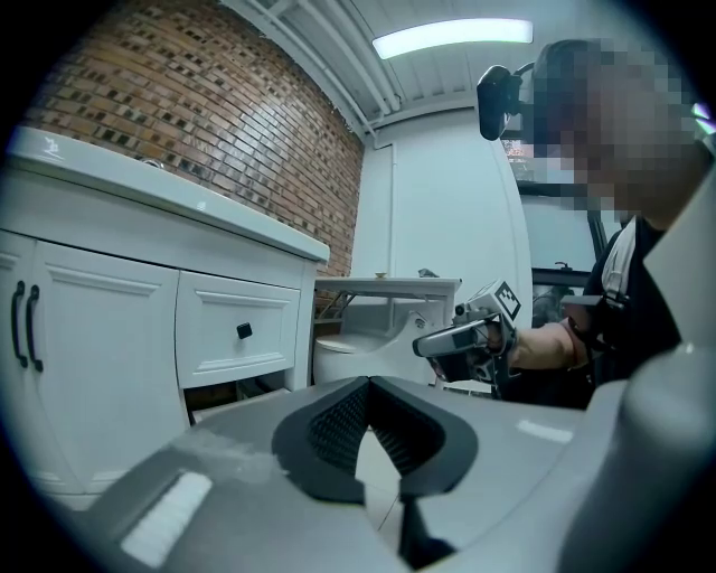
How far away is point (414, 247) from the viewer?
1169 millimetres

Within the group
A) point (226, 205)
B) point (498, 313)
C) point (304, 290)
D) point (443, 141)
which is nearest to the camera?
point (498, 313)

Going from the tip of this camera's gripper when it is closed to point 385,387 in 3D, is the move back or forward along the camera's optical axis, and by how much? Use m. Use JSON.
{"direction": "back", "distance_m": 0.020}

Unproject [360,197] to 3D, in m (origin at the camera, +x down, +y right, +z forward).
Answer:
(-0.863, 0.009, 1.490)

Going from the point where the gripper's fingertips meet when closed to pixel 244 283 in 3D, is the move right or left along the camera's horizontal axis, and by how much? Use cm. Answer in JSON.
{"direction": "left", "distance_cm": 25.7}

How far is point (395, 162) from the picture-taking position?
4.415 ft

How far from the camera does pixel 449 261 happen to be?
104.2 centimetres

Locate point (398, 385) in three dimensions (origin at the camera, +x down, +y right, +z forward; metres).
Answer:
(0.059, 0.023, 0.092)

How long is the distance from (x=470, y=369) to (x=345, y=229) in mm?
1326

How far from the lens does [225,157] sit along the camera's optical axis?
55.5cm

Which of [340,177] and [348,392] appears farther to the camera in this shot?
[340,177]

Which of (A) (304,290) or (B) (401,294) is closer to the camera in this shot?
(A) (304,290)

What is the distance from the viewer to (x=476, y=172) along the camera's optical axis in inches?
39.14

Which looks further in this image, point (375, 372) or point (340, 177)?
point (340, 177)

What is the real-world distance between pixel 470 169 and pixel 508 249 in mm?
701

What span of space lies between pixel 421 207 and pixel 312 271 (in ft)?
3.554

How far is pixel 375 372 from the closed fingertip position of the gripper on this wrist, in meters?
0.636

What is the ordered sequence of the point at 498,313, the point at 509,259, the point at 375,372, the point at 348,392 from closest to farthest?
the point at 348,392 < the point at 498,313 < the point at 375,372 < the point at 509,259

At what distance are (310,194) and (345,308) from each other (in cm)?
86.1

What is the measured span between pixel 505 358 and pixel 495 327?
0.165 ft

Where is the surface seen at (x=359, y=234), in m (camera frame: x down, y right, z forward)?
(-0.469, -0.001, 1.429)

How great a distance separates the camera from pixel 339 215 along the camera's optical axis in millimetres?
1300

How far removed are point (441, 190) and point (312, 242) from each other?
118.7cm

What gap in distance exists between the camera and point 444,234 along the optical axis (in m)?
1.076

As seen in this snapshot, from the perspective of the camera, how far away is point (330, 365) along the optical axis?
743 millimetres

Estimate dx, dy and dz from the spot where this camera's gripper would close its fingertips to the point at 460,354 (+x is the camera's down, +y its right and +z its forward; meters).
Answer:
(0.046, 0.144, 0.114)

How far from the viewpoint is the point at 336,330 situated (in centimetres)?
118.9
